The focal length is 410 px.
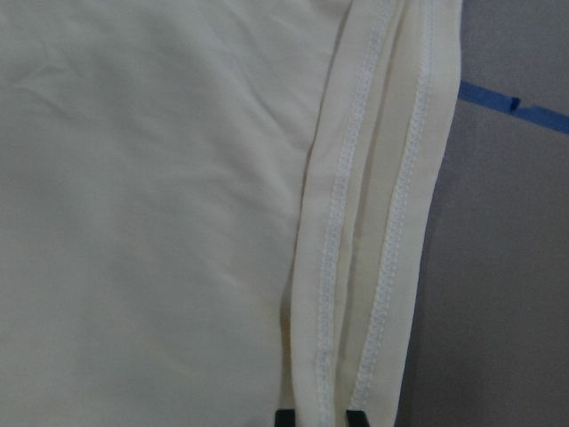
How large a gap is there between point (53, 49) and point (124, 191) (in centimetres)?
8.2

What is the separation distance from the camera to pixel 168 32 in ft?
0.68

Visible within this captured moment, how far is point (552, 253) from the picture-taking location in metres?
0.20

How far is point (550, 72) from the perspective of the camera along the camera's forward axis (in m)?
0.22

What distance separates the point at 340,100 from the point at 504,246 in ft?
0.34

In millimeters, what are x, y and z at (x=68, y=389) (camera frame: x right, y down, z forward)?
(-90, 73, 170)

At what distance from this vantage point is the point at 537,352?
0.607 ft

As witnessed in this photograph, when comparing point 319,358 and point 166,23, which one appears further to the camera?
point 166,23

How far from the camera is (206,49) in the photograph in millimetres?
205

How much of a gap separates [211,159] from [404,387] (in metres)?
0.13

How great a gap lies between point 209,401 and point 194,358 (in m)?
0.02

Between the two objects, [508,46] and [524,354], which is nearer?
[524,354]

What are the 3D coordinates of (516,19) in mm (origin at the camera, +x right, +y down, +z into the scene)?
(125, -104, 221)

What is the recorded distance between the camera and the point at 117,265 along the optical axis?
180 mm

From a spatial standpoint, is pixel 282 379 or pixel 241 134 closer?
pixel 282 379

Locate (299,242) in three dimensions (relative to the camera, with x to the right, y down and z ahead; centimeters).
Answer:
(0.6, 1.3, 18.3)

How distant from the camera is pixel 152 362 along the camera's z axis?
172mm

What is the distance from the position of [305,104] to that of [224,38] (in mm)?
53

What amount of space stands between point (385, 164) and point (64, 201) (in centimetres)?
14.9

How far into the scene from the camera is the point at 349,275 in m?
0.18

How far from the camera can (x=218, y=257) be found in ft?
0.61
